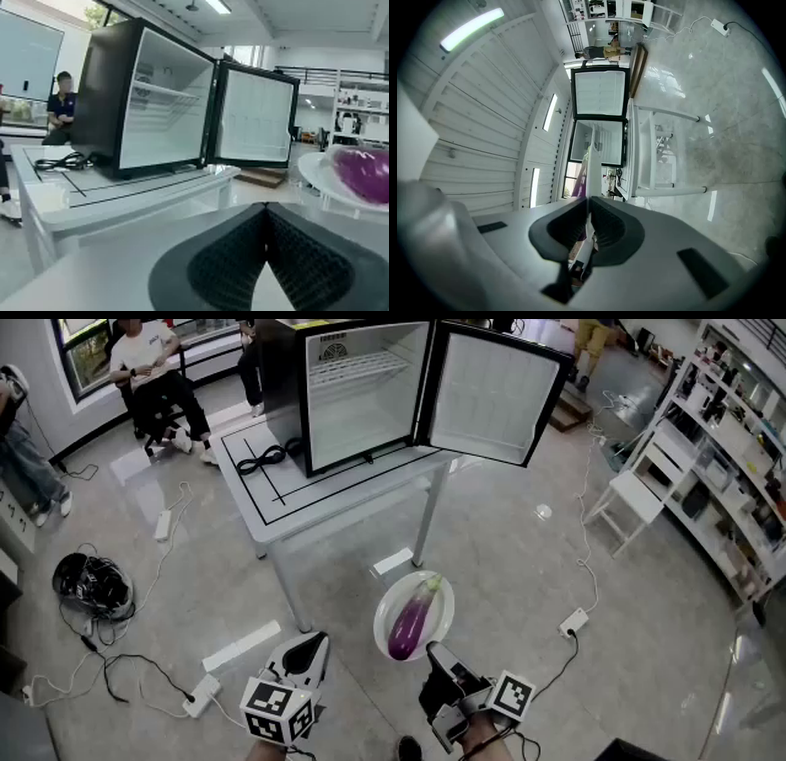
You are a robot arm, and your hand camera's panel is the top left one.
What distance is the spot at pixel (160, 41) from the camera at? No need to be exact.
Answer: ~62 cm
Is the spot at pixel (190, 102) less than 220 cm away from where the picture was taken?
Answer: yes
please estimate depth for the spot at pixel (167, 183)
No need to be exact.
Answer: ~71 cm
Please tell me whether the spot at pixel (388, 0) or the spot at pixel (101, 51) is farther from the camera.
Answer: the spot at pixel (388, 0)
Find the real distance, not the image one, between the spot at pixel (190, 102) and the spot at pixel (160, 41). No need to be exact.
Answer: ~34 cm
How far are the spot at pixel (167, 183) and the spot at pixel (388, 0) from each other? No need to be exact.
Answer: ~300 cm
